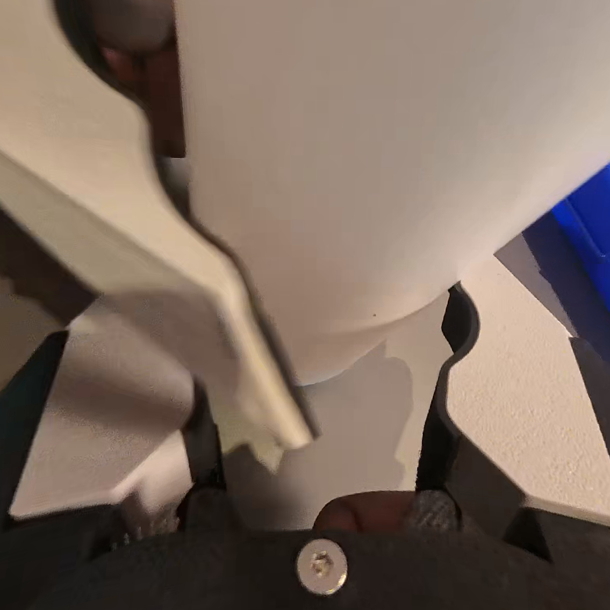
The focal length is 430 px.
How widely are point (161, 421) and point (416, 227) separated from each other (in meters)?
0.051

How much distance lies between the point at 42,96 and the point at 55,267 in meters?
0.126

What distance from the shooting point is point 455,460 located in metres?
0.071

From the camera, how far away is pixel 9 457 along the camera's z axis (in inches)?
2.74

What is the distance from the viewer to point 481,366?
0.083m

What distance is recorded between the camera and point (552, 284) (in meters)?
0.206

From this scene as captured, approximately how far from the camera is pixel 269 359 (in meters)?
0.062

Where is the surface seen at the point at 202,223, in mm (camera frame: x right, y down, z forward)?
(-17, -14, 72)

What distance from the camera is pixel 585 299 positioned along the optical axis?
206 mm

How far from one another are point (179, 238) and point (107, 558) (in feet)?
0.127

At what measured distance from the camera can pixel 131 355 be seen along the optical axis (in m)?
0.086

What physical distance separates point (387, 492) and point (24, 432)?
0.381 feet

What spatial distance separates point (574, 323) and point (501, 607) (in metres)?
0.185

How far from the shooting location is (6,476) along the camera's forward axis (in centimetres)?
6.7

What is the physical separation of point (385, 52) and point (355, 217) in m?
0.022

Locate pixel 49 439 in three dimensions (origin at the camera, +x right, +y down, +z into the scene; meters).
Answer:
(-0.040, 0.021, 0.072)

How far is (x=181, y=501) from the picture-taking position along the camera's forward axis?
0.250 ft

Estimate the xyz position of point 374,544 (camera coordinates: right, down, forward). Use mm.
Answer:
(9, 29, 55)
